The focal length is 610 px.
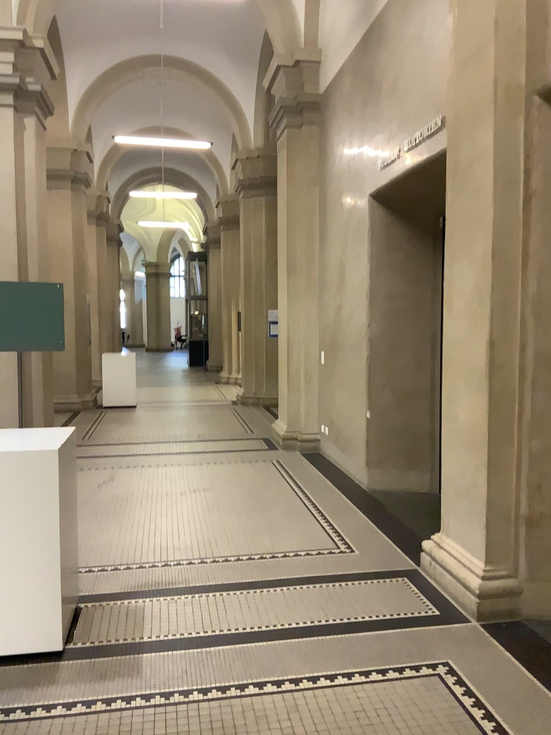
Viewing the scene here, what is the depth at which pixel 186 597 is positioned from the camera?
352 cm

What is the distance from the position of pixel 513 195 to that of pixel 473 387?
106cm

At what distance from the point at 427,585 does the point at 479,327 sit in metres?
1.56

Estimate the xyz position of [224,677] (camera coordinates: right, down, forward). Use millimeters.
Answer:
(-224, 1412, 2719)

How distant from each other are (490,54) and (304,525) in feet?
11.0

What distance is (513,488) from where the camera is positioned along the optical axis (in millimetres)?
3312

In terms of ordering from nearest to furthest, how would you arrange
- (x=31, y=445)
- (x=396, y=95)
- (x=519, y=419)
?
(x=31, y=445), (x=519, y=419), (x=396, y=95)

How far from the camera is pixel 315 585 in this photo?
3.67m

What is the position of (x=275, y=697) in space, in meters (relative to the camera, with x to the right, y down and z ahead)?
(0.00, 1.42, 2.57)

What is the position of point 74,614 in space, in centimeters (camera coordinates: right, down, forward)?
(-108, 138, 332)

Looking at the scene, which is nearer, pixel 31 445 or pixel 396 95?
pixel 31 445

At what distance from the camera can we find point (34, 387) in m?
3.66

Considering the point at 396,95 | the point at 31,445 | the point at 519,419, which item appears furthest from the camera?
the point at 396,95

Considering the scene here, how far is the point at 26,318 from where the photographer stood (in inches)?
142

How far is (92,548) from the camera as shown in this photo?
423 cm

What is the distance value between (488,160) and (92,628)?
126 inches

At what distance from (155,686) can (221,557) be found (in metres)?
1.44

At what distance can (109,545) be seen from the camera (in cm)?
428

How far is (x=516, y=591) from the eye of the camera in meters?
3.29

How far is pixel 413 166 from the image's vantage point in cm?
456

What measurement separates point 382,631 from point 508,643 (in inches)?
24.2
